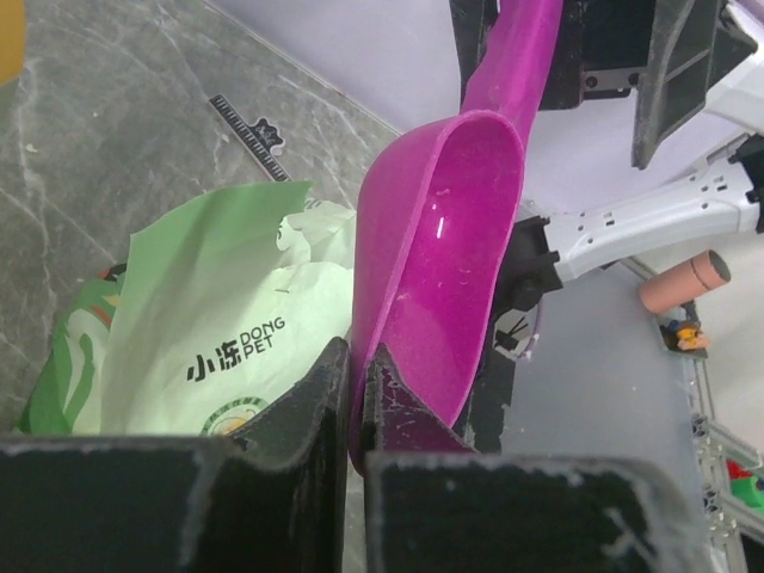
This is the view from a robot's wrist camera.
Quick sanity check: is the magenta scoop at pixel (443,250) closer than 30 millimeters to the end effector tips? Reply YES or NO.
NO
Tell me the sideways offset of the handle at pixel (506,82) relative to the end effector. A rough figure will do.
right by 48 millimeters
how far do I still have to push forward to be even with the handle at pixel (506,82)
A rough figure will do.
91 millimeters
